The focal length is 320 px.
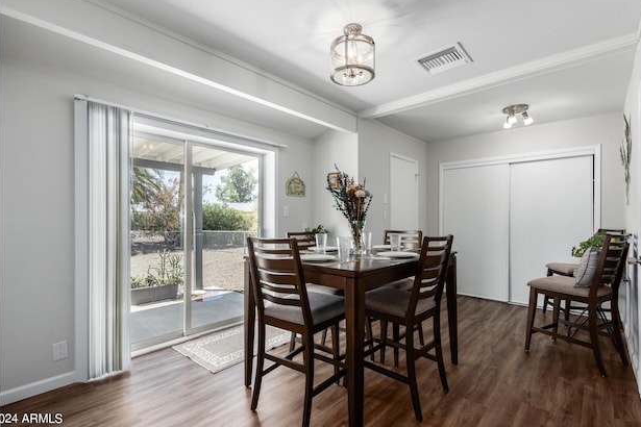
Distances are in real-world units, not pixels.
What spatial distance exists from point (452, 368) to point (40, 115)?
3313 mm

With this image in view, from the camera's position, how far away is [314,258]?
1969mm

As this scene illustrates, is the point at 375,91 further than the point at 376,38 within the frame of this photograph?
Yes

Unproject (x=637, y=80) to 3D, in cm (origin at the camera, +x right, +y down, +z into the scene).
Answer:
(223, -93, 225)

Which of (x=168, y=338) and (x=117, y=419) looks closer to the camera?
(x=117, y=419)

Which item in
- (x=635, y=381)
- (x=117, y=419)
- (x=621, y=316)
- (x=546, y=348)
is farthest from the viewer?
(x=621, y=316)

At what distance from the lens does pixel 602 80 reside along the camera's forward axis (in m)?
2.71

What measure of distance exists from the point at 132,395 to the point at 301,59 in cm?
261

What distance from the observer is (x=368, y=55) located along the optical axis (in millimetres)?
1967

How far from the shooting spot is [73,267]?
7.21 ft

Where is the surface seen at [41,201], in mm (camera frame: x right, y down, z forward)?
(-1785, -76, 2070)

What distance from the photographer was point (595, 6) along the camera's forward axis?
6.12 feet

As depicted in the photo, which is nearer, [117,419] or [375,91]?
[117,419]

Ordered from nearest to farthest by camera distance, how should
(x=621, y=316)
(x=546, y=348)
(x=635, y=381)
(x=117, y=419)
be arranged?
(x=117, y=419), (x=635, y=381), (x=546, y=348), (x=621, y=316)

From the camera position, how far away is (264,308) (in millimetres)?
1931

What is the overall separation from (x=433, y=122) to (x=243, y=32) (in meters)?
2.55

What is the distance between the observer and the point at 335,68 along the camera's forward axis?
6.58 ft

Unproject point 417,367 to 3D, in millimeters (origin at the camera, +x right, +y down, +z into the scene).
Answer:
(732, 1162, 2415)

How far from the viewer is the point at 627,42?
2157 mm

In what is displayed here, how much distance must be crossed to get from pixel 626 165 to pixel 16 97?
4594mm

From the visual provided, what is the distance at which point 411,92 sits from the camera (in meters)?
3.14

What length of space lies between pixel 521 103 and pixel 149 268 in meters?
3.90

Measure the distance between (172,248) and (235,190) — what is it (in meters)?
0.86
